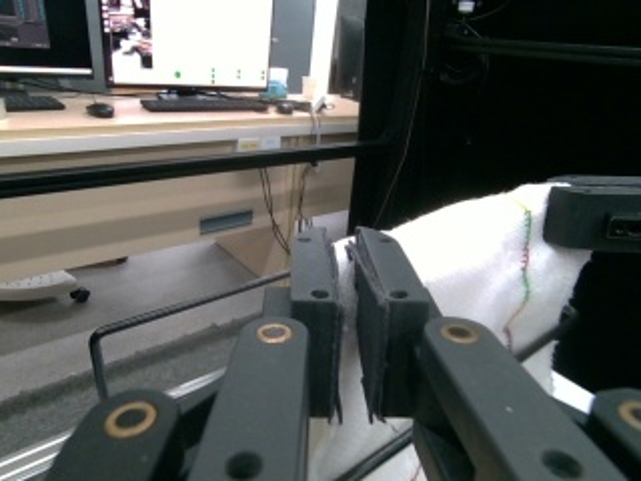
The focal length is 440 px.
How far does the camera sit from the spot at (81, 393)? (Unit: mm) 1235 mm
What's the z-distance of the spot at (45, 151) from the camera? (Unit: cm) 104.5 cm
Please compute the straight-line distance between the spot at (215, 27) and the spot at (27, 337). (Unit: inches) 49.9 in
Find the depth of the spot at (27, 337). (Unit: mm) 1417 mm
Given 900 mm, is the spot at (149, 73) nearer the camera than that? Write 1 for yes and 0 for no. 0
